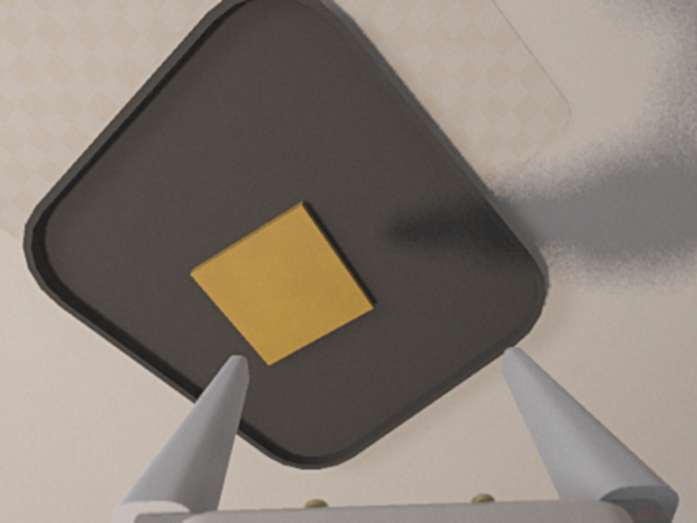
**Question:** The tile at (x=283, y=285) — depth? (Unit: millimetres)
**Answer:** 274 mm

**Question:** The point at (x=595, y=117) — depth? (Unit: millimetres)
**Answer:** 252 mm

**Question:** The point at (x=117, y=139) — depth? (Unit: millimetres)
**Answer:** 243 mm

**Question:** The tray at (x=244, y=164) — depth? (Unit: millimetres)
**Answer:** 251 mm

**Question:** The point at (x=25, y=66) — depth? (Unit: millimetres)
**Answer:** 230 mm

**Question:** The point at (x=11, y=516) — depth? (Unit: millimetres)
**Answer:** 360 mm

